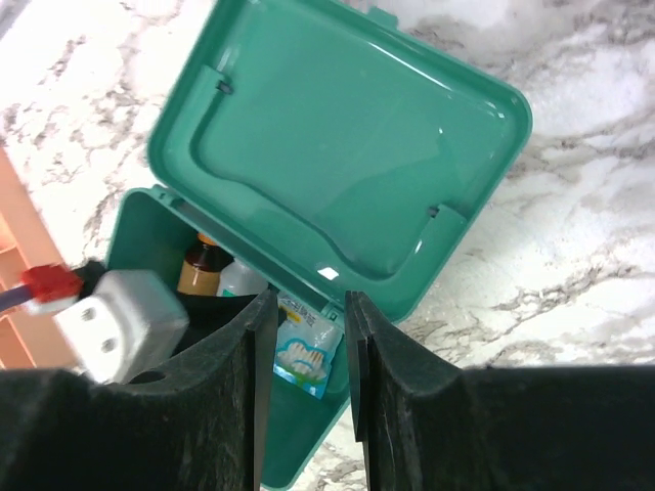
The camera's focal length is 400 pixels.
Prompt: Say the depth of the point at column 470, row 285.
Response: 0.334 meters

Prompt: depth from camera for the point at column 596, row 318
Response: 0.303 meters

Prompt: I'd like the distance from the camera to the point at column 9, row 404.
Response: 0.032 meters

Prompt: The point at column 496, row 132 or the point at column 269, row 176, farther from camera?
Response: the point at column 269, row 176

Prompt: What's the camera's distance to the point at column 184, row 15?
Response: 0.380 meters

Prompt: What's the camera depth reading for the point at column 347, row 52?
Response: 0.263 meters

Prompt: Between the point at column 496, row 132 and the point at column 470, row 285, how far is it?
Response: 0.139 meters

